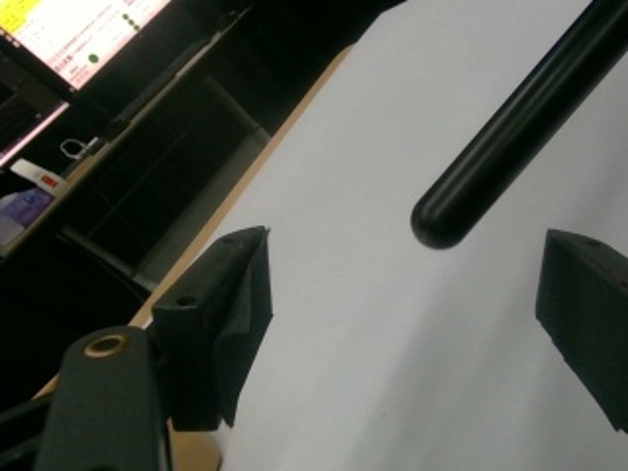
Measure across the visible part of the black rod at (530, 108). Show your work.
True size ~ 1.1 cm
Endpoints: (512, 93), (555, 130)
Size in the image = sqrt((555 - 512)**2 + (130 - 93)**2) = 57 px
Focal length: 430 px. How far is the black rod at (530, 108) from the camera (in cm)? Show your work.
Depth = focal length * true size / size in the image = 430 * 1.1 / 57 = 8.3 cm
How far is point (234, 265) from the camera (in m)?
0.083
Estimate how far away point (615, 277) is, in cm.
7.5
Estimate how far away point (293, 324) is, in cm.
25.0
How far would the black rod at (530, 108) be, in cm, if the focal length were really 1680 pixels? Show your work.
Depth = focal length * true size / size in the image = 1680 * 1.1 / 57 = 32.4 cm
